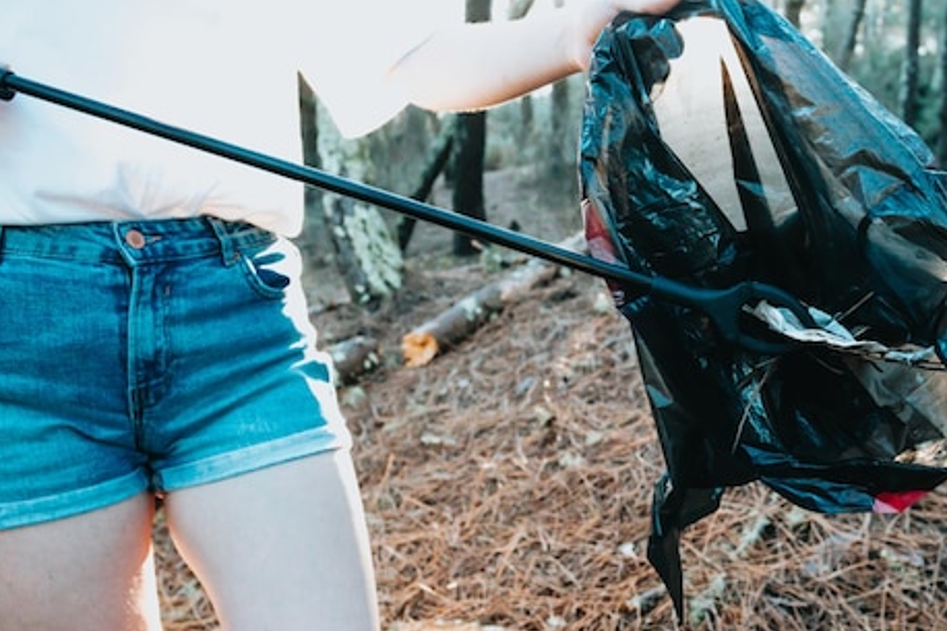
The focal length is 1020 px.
Find the real distance, not the image one, between the black garbage bag at column 805, row 228 and point column 675, row 5.
=> 23.9 centimetres
Which of point column 325, row 532 or point column 675, row 5 is the shorter distance from the camera?
=> point column 325, row 532
What's the as-the-crow-flies distance from point column 271, row 499 to point column 325, row 532?
=> 4.9 centimetres
checking depth order, the black garbage bag at column 805, row 228 or point column 271, row 499 nearer the camera?
=> point column 271, row 499
What's the distance to point column 890, row 381 from the camera position?
=> 94.6 centimetres
